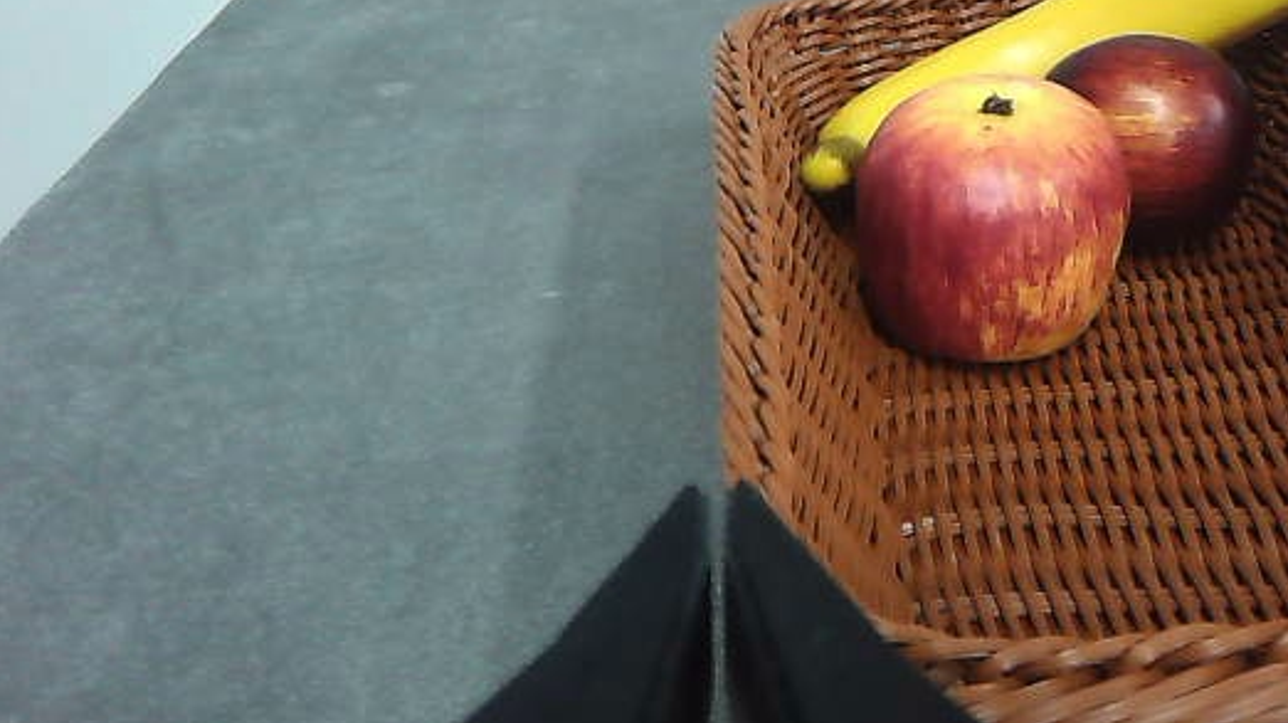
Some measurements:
- What's the minimum gripper opening that fits around the red apple at (993, 183)?
A: 0.14 meters
B: 0.07 meters
- B: 0.07 meters
- Distance of the red apple at (993, 183) relative to the wicker basket at (1197, 529)?
A: 0.32 meters
B: 0.05 meters
C: 0.09 meters
D: 0.17 meters
- C: 0.09 meters
